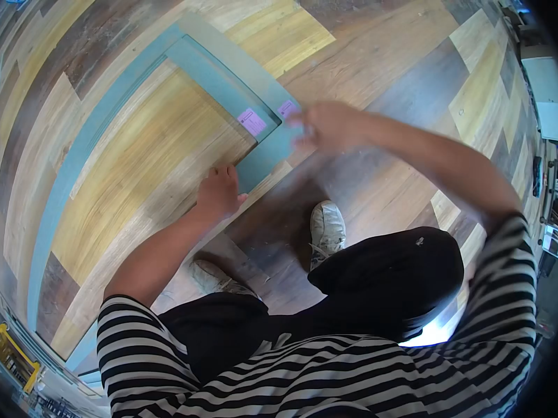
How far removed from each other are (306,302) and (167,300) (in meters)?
0.447

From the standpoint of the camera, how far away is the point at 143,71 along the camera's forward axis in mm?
382

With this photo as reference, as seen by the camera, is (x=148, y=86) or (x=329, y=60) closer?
(x=148, y=86)

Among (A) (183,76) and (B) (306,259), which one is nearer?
(A) (183,76)

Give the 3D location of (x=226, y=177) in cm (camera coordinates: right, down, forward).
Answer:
(-11.2, -6.6, 44.3)

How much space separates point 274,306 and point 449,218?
76.2cm

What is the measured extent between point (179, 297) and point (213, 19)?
82.6 cm

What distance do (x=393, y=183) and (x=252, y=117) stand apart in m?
0.448

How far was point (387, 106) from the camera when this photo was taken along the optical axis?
0.509 metres

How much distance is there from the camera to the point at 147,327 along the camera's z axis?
178 millimetres

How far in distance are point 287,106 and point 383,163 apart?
12.56 inches

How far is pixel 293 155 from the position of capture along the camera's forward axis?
51.5 centimetres

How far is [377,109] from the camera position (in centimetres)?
51.0

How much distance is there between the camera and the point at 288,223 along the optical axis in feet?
1.837

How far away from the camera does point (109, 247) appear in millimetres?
505

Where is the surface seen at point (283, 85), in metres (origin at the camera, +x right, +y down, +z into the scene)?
(0.016, -0.303, 0.464)

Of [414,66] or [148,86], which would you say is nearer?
[148,86]

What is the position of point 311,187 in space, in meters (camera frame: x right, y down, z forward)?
(0.083, -0.054, 0.544)

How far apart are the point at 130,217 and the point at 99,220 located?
0.435 ft

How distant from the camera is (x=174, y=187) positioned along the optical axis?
494 mm

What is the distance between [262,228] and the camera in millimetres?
557
